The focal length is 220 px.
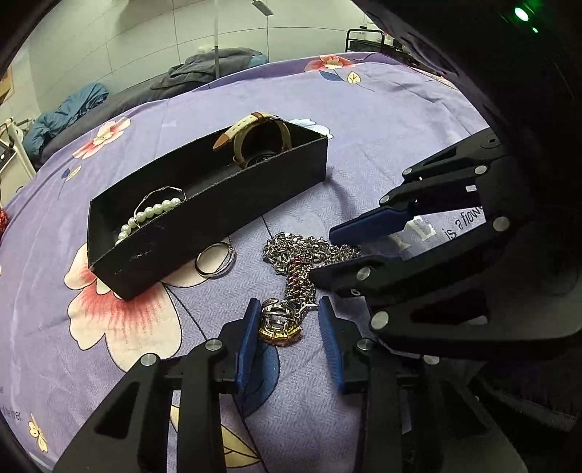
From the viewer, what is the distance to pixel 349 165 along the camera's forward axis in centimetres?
20.2

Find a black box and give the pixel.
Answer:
(203, 233)

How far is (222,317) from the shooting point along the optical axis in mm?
125

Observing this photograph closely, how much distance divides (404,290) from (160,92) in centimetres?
95.7

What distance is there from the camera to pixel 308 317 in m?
0.125

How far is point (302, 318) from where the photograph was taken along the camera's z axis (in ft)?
0.408

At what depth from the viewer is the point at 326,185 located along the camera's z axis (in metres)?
0.191

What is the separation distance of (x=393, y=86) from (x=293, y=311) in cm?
46.2

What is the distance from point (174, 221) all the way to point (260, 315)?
0.250ft

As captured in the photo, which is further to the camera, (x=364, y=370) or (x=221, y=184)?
(x=221, y=184)

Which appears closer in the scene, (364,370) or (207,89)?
(364,370)

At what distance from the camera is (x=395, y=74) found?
1.155 ft

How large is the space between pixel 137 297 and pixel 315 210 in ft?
0.495

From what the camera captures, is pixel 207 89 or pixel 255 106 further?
pixel 207 89

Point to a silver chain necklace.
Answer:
[309,251]

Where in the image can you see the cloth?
(109,364)

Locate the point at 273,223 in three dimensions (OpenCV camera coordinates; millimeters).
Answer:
(-13, -17, 168)

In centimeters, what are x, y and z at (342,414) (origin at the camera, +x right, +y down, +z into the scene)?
(2.7, 8.8, 8.9)

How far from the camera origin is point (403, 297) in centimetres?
7.1

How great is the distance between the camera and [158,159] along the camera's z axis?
0.548 feet
